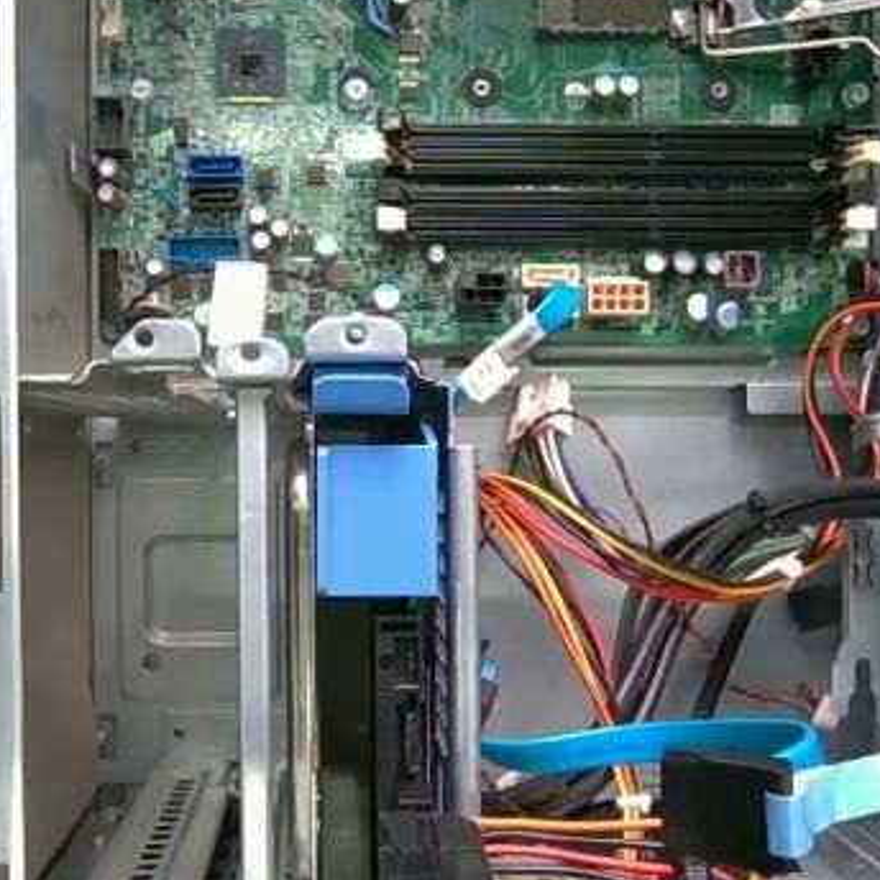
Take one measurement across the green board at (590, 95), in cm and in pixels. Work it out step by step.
True size ≈ 23.8 cm
Edges: (95, 95), (868, 95)
Size in pixels = 868 - 95 = 773 px
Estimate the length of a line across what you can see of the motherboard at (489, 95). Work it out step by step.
True size ≈ 24.0 cm
Edges: (93, 95), (871, 95)
Size in pixels = 871 - 93 = 778 px
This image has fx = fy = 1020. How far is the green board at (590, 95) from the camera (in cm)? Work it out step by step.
Depth = focal length × true size / size in pixels = 1020 × 23.8 / 773 = 31.4 cm
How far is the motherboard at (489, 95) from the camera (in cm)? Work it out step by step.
Depth = focal length × true size / size in pixels = 1020 × 24.0 / 778 = 31.5 cm
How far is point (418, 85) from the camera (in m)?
0.312
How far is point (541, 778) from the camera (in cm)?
26.2
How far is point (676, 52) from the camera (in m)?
0.314
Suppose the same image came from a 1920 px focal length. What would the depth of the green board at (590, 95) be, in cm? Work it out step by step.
Depth = focal length × true size / size in pixels = 1920 × 23.8 / 773 = 59.1 cm
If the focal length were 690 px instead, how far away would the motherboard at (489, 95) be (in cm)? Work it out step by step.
Depth = focal length × true size / size in pixels = 690 × 24.0 / 778 = 21.3 cm
